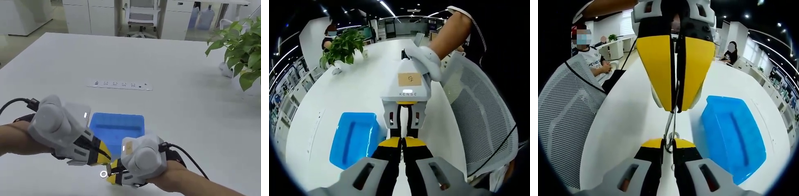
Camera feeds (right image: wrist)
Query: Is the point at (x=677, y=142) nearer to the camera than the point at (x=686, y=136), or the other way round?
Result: The point at (x=677, y=142) is in front.
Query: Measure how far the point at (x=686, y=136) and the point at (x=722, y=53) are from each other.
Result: Approximately 4519 millimeters.
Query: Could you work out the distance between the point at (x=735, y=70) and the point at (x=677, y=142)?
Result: Around 814 millimeters.
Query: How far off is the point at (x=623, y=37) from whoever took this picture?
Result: Around 3057 millimeters.
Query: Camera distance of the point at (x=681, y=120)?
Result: It's 172 millimeters away.
